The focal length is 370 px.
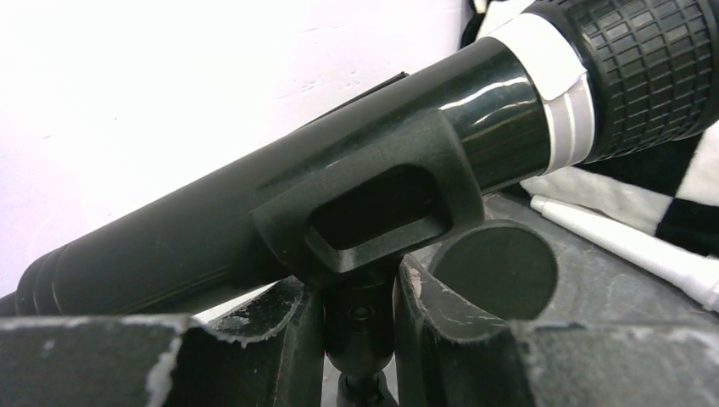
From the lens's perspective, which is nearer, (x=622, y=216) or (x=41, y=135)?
(x=41, y=135)

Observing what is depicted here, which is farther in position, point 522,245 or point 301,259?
point 522,245

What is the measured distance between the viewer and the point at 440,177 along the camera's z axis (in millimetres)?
66

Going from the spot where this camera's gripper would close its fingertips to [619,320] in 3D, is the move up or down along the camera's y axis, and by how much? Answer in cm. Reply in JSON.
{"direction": "down", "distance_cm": 9.0}

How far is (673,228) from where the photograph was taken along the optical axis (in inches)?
14.43

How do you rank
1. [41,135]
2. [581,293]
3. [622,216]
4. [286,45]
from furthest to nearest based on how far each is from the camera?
[622,216], [581,293], [286,45], [41,135]

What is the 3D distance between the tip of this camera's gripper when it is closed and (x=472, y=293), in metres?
0.191

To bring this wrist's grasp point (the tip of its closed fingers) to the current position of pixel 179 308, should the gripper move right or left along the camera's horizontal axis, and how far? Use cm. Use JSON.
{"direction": "left", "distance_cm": 4.4}

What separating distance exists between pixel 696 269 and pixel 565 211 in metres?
0.134

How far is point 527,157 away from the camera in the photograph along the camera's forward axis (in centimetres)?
7.0

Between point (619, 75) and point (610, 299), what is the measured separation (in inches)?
14.78

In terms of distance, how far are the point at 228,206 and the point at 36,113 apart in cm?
25.5

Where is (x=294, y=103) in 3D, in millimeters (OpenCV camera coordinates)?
(-71, -101, 366)

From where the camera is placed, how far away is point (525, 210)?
49.0cm

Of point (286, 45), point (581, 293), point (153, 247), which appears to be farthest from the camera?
point (581, 293)

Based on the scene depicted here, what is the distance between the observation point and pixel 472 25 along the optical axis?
47.6 centimetres

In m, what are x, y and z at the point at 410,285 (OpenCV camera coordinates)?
(0.012, 0.021, 0.097)

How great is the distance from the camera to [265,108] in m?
0.348

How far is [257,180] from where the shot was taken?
7.8 centimetres

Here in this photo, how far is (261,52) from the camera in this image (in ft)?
1.062

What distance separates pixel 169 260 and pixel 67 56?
0.807ft

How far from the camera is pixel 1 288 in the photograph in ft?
0.861

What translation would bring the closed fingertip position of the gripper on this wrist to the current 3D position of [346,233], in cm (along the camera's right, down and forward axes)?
(-0.2, -1.3, -7.4)

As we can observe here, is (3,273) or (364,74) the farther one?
(364,74)

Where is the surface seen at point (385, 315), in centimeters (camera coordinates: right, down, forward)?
(0.6, 3.2, 10.6)

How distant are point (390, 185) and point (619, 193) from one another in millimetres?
402
